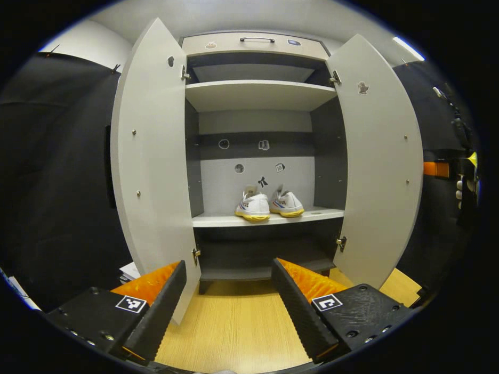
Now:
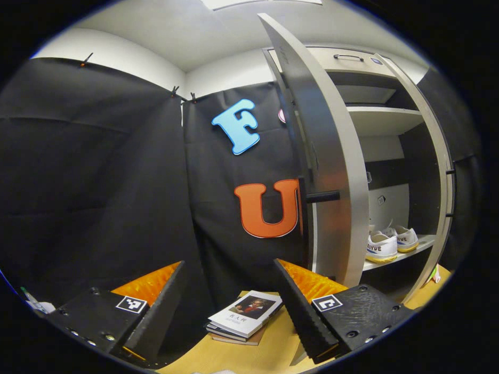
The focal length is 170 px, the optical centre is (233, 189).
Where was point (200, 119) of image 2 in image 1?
hidden
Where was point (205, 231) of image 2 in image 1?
hidden
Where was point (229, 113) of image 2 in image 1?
hidden
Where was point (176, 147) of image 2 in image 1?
[104, 117]
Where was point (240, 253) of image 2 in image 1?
hidden
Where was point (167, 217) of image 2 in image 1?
[90, 178]
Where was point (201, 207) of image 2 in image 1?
hidden
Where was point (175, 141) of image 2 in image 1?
[104, 112]
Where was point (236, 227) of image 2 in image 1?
hidden
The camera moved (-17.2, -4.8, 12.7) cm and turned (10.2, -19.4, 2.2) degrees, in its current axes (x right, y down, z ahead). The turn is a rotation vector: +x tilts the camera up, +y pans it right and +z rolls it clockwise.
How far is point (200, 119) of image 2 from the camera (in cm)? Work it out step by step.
In image 1: hidden, so can't triangulate
Depth ~ 91.4 cm
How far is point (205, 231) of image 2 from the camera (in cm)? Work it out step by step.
In image 1: hidden, so can't triangulate
Depth ~ 83.7 cm
